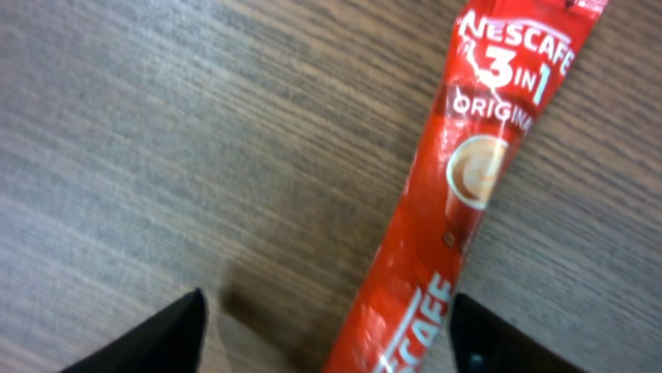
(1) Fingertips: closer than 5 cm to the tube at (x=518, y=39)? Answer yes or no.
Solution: No
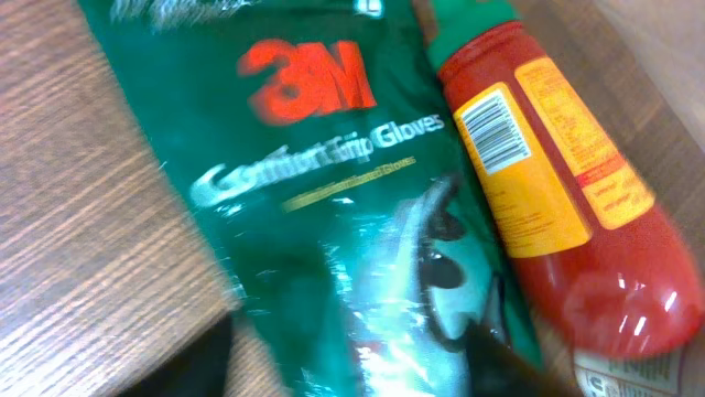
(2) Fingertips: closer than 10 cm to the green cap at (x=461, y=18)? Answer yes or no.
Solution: No
